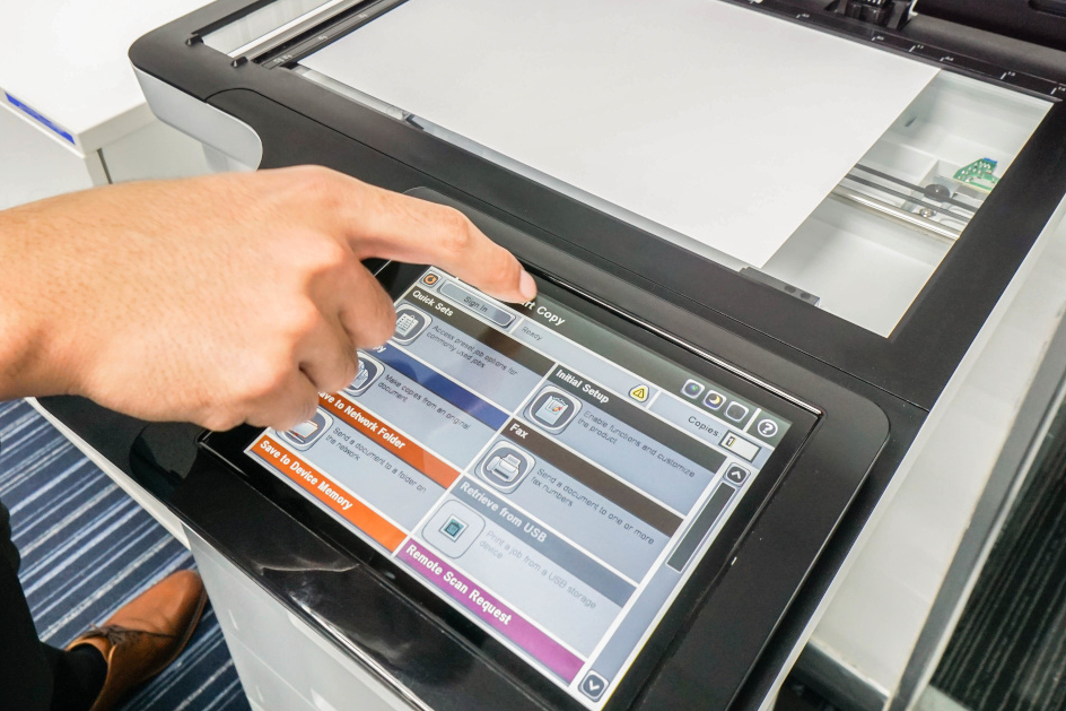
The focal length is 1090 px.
quick q: the touchscreen display located at 530,471 under 300 millimeters from the cam? no
Say the depth of the black plastic frame located at 631,246. Give it in mm. Digits only. 452
which of the spot at 326,137 and the spot at 768,443 does the camera see from farther away spot at 326,137
